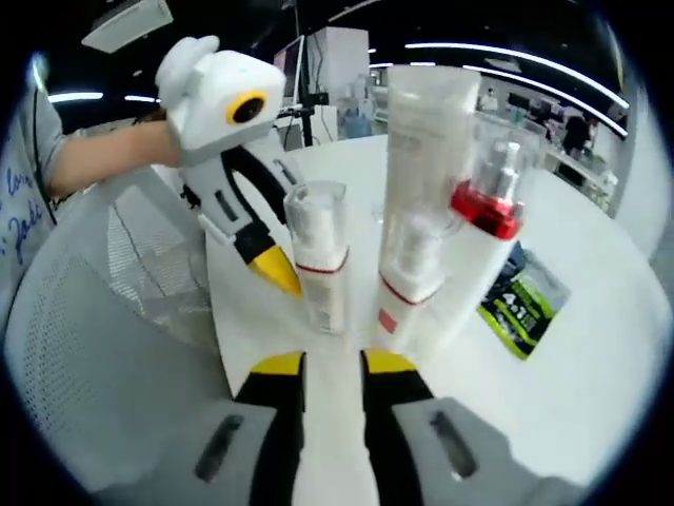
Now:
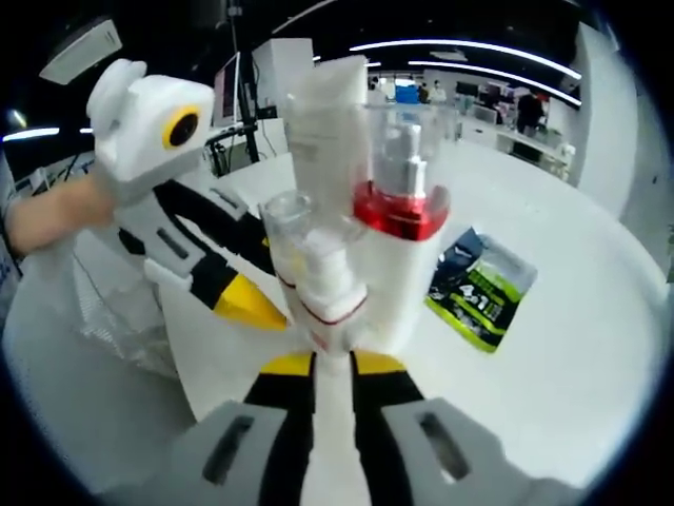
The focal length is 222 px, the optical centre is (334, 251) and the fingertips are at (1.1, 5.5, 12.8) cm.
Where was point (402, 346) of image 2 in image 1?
[452, 339]
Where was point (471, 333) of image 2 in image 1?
[508, 338]
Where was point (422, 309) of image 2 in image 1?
[474, 308]
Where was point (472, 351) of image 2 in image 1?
[507, 355]
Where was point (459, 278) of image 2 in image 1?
[504, 286]
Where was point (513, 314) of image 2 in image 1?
[545, 328]
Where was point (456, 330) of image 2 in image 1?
[496, 333]
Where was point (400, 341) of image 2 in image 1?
[453, 333]
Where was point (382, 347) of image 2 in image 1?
[439, 337]
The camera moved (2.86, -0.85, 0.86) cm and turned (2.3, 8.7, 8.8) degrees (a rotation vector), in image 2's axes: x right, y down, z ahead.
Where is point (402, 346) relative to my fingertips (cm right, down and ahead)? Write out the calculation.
Same point in image 1: (452, 339)
Lens distortion: too large to triangulate
Depth ≈ 14.9 cm
Right of the camera ≈ 5.1 cm
Down from the camera ≈ 7.1 cm
Offset = (right, down, depth) - fingertips = (5.1, 7.1, 14.9) - (1.1, 5.5, 12.8) = (4.0, 1.6, 2.1) cm
Would closing now pinch that exact spot? no
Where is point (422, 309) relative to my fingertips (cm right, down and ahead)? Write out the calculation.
Same point in image 1: (474, 308)
Lens distortion: too large to triangulate
Depth ≈ 18.8 cm
Right of the camera ≈ 8.1 cm
Down from the camera ≈ 5.3 cm
Offset = (right, down, depth) - fingertips = (8.1, 5.3, 18.8) - (1.1, 5.5, 12.8) = (7.0, -0.2, 6.0) cm
Would closing now pinch that exact spot? no
